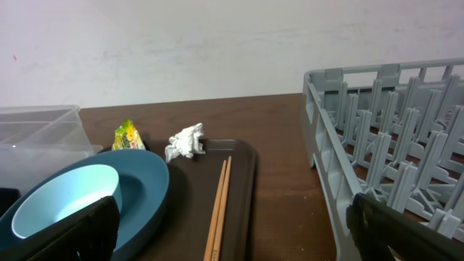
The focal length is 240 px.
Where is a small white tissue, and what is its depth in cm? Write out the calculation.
Location: (184, 146)
Edges: (181, 131), (186, 157)
Apparent size = √((186 - 181)² + (157 - 131)²) = 26 px
Real size ≈ 4.5 cm
Distance = focal length · real size / apparent size = 240 · 4.5 / 26 = 41.5 cm
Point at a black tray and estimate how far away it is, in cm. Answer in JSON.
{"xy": [177, 242], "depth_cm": 27.1}
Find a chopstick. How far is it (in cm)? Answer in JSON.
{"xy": [216, 225], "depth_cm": 28.1}
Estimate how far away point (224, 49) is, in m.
0.565
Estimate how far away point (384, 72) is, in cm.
41.9
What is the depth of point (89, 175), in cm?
34.1
